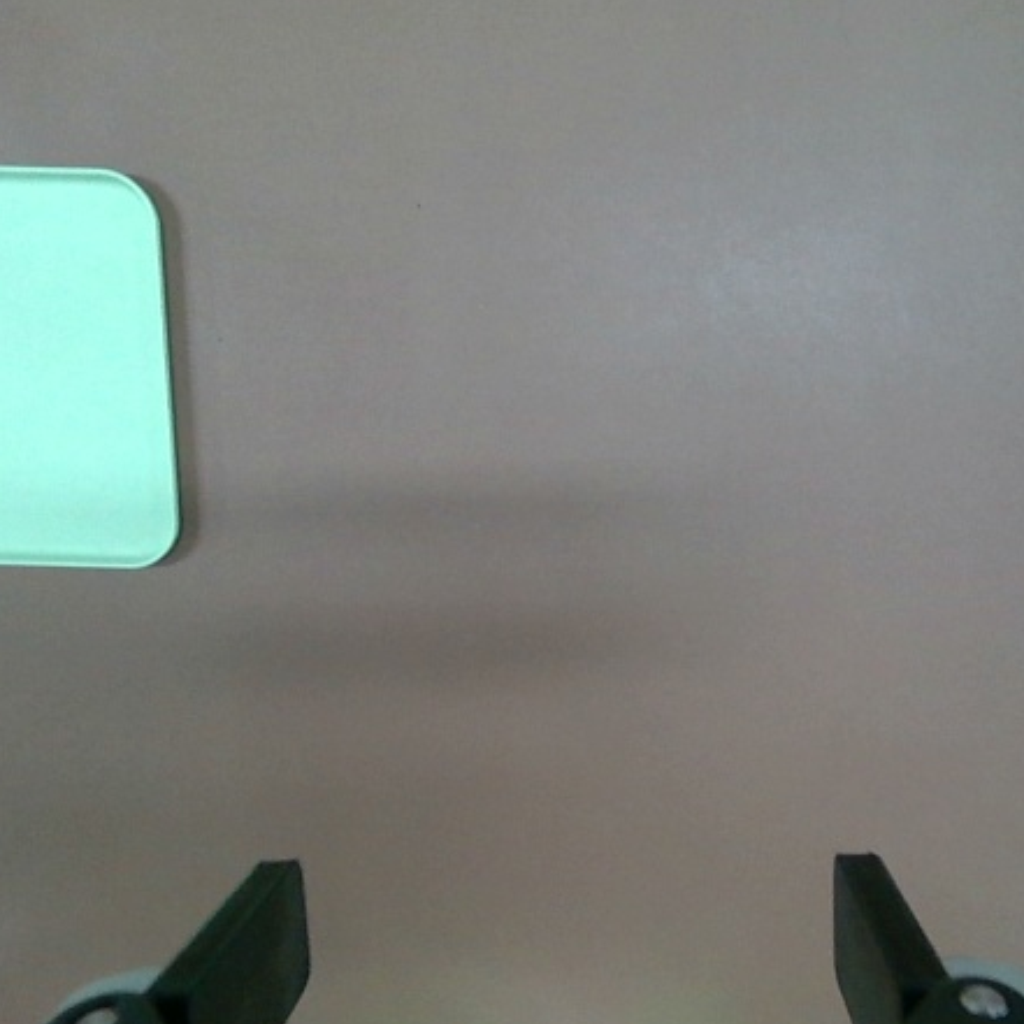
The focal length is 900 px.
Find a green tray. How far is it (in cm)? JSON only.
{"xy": [29, 433], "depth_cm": 62.0}
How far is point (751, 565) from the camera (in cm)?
62.9
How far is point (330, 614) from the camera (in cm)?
64.4
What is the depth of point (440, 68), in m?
0.568
